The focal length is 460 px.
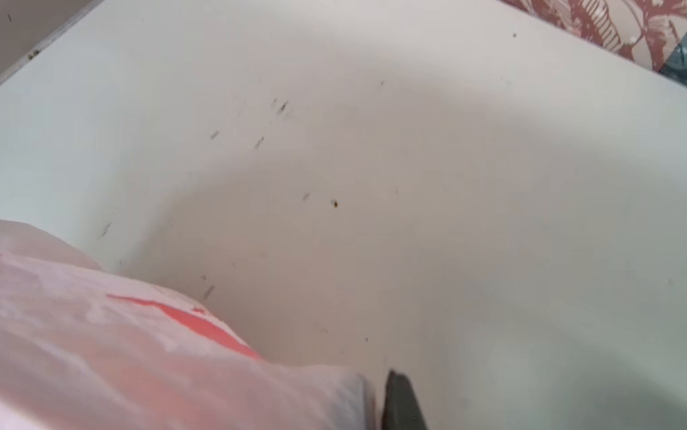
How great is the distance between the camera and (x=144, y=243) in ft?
1.21

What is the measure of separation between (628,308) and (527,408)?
0.327 ft

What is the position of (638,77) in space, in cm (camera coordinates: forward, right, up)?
(38.2, 26.8, 11.7)

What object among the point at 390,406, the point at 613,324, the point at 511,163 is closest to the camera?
the point at 390,406

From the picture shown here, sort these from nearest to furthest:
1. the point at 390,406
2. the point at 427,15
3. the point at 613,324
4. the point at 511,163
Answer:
the point at 390,406 < the point at 613,324 < the point at 511,163 < the point at 427,15

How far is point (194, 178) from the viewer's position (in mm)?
383

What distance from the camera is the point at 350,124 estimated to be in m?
0.39

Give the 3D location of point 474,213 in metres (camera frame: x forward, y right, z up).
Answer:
(0.354, 0.103, 0.003)

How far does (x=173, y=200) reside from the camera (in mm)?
379

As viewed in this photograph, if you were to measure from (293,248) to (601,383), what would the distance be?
22.7 centimetres

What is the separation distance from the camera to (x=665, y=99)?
1.222 feet

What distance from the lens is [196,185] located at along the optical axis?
0.38 meters

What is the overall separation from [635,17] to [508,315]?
277mm

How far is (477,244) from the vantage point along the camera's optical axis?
0.35 meters

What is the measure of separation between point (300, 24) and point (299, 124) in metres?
0.11

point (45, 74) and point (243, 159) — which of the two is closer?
point (243, 159)

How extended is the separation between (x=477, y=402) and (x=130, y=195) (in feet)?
0.97

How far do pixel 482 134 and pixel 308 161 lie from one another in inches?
5.86

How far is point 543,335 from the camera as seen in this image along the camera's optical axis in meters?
0.32

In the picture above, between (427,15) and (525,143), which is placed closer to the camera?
(525,143)

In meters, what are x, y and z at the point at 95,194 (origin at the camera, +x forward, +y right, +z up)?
(0.386, -0.199, 0.019)

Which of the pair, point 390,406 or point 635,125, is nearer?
point 390,406

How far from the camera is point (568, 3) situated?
400 millimetres
